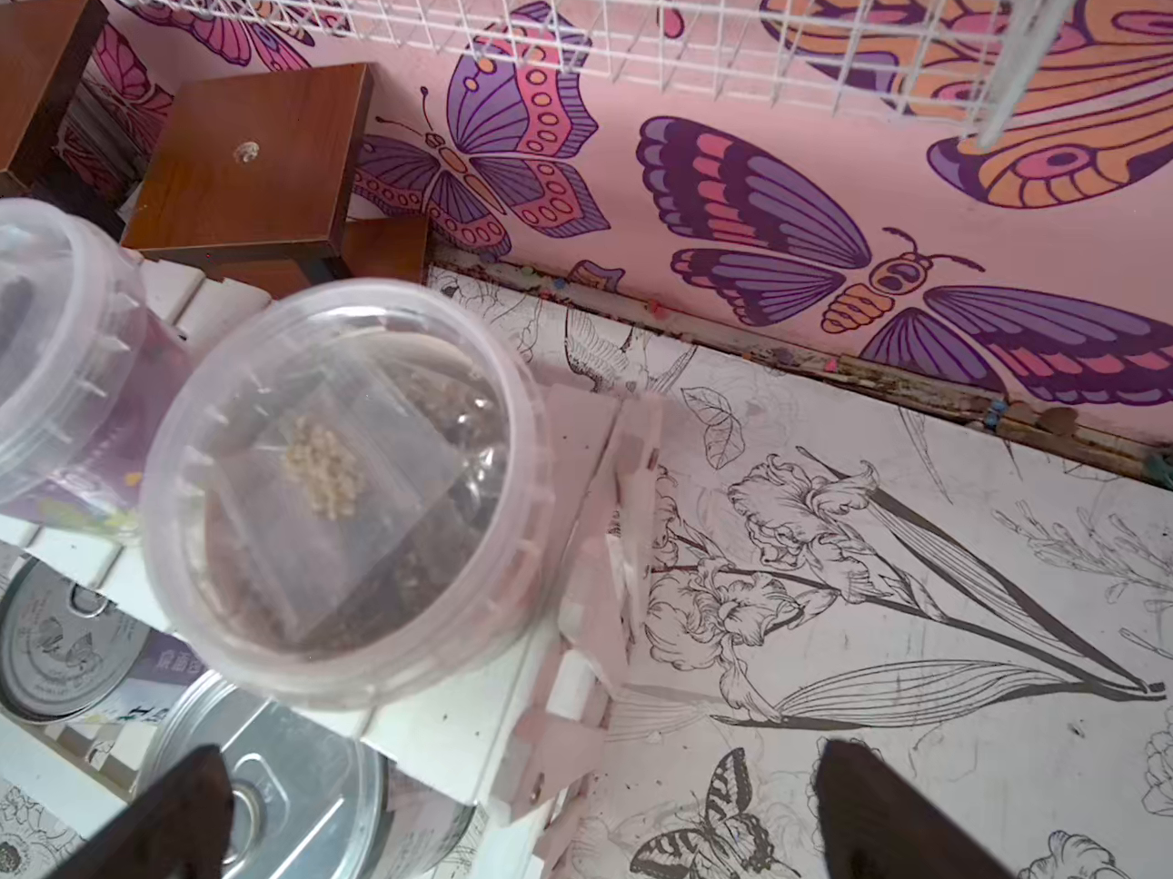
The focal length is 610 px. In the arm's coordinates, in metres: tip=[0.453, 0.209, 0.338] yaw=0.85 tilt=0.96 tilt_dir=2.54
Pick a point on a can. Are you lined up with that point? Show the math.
Can: pixel (343, 827)
Going straight down, the gripper lands at: (574, 783)
Gap right in the image ~ -0.064 m
Gap up in the image ~ -0.011 m
Image right, in the arm's axes = (cos(yaw), sin(yaw)) = (cos(0.85), sin(0.85)) = (0.660, 0.751)
Image up, in the arm's axes = (-sin(yaw), cos(yaw)) = (-0.751, 0.660)
Move = gap right * image right + gap up * image up = -0.064 * (0.660, 0.751) + (-0.011) * (-0.751, 0.660) = (-0.034, -0.055) m
New position = tip + move = (0.453, 0.209) + (-0.034, -0.055) = (0.419, 0.154) m
Length of the move = sqrt((-0.034)**2 + (-0.055)**2) = 0.065 m
Lined up (within 0.02 m)? 0.065 >= 0.02, so no
